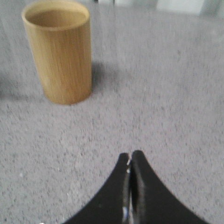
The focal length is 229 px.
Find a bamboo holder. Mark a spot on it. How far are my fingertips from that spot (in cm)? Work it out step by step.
Where the fingertips would meet: pixel (136, 169), depth ≈ 11.7 cm
Bamboo holder: pixel (60, 52), depth ≈ 28.9 cm
Forward = object depth - fingertip depth = 28.9 - 11.7 = 17.2 cm
Right of the fingertips ≈ -9.1 cm
Down from the fingertips ≈ -10.0 cm
Straight-line distance = sqrt(forward^2 + right^2 + down^2) = sqrt(17.2^2 + (-9.1)^2 + (-10.0)^2) = 21.9 cm
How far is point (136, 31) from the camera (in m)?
0.545
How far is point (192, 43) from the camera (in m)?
0.532
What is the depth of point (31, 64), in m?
0.422
